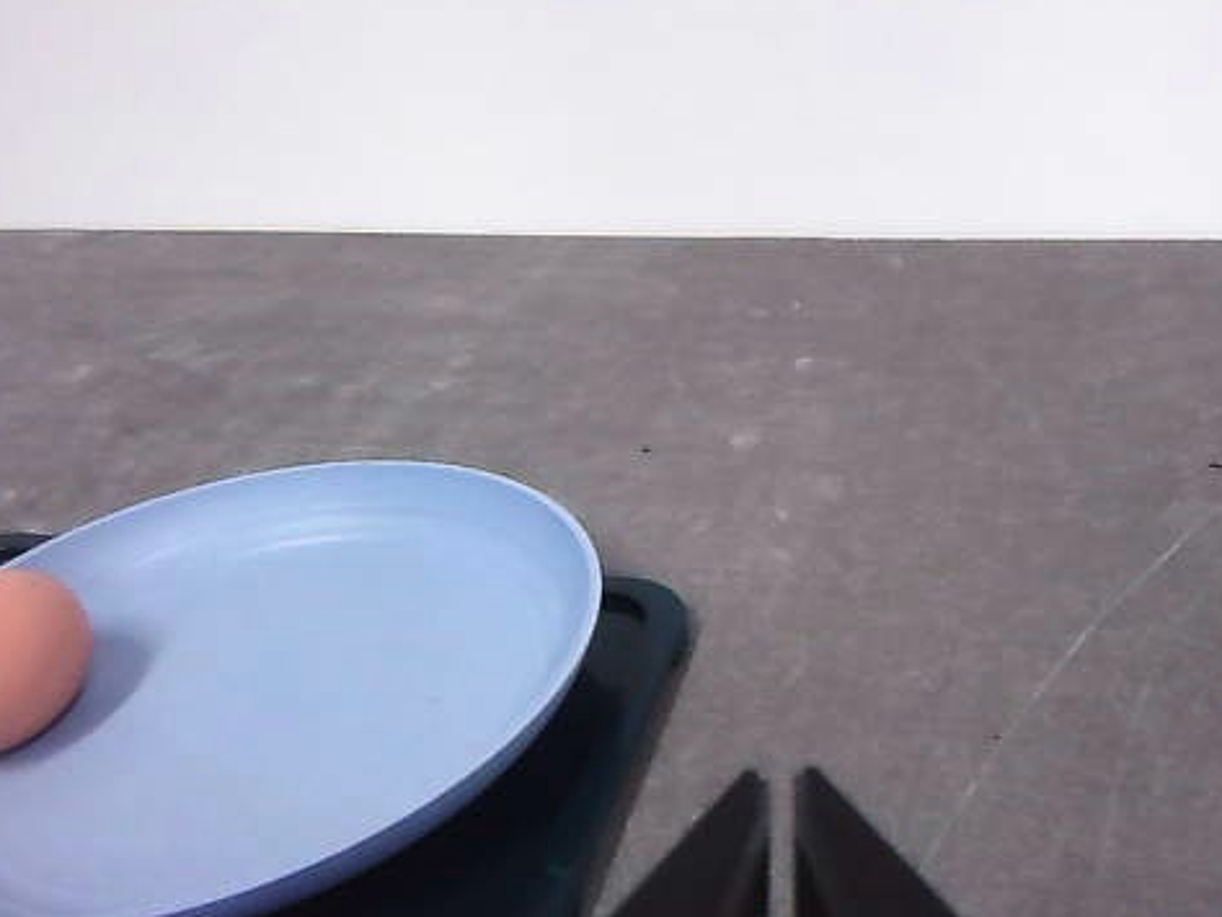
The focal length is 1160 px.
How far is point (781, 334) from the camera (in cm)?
58.3
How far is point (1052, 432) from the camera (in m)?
0.481
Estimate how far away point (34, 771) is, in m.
0.310
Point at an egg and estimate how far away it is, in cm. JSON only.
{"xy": [3, 657], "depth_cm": 30.5}
